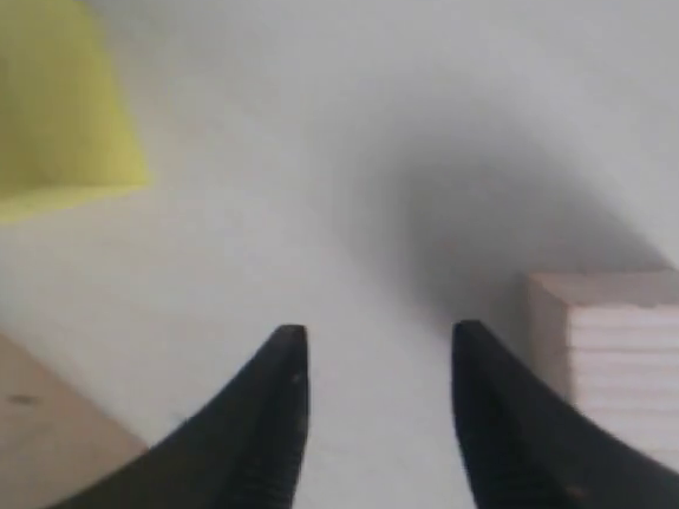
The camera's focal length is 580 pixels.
Operator: How should the TCP move vertically in its camera image, up or down, to point straight at the yellow cube at <66, 144>?
Robot: up
Operator: Identify whether the yellow cube at <66, 144> is left or right of the gripper in the image.
Robot: left
Operator: How far is the grained pale cube at <647, 351> displaced sideways from the gripper fingers?
Robot: right: 6.6 centimetres
Operator: Estimate depth: the grained pale cube at <647, 351>.
Robot: around 14.4 centimetres
Operator: Distance from the jaw tips to the yellow cube at <66, 144> along the approach axis?
Robot: around 4.8 centimetres
